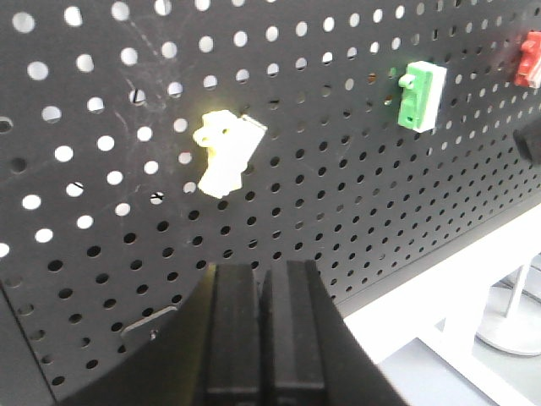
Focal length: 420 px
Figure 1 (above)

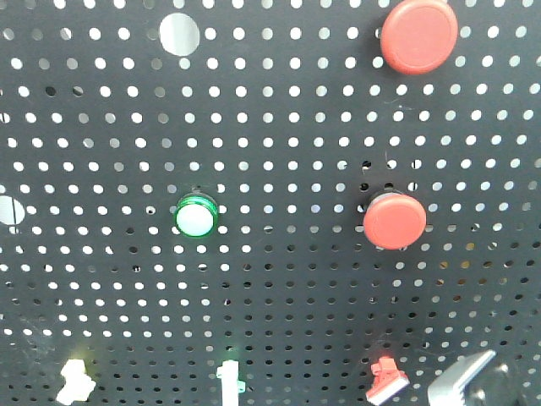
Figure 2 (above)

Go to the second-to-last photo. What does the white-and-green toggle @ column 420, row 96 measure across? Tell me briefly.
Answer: Maybe 21 mm.
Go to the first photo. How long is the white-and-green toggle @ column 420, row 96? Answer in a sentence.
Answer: It measures roughly 38 mm.
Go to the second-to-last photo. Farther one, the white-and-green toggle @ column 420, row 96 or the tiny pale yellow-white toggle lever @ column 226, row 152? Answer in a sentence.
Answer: The white-and-green toggle is more distant.
